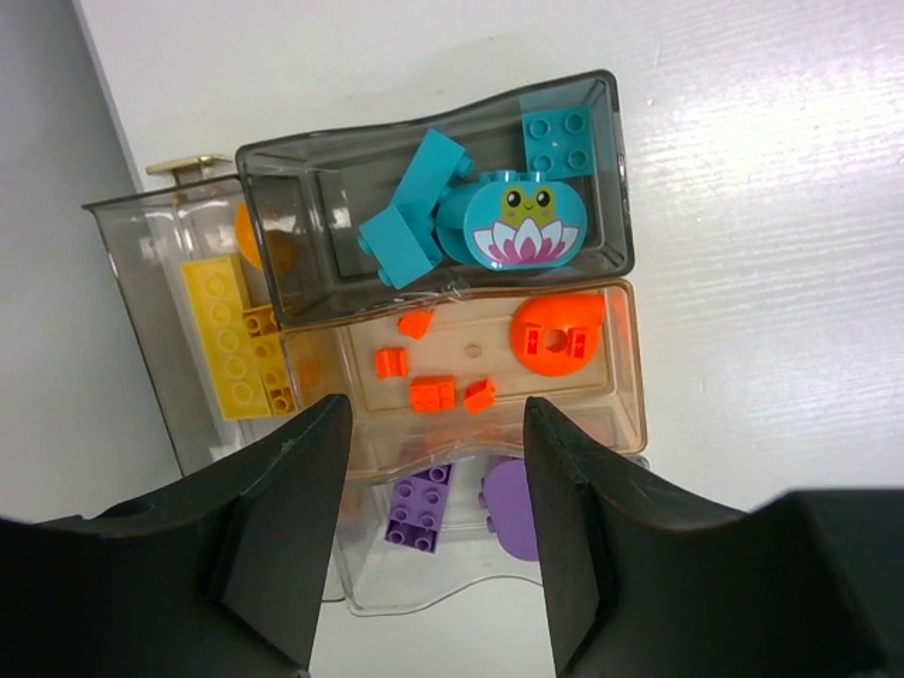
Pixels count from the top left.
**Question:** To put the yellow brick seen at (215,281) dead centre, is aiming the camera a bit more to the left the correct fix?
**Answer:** yes

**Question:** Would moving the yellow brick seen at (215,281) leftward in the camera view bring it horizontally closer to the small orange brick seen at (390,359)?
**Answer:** no

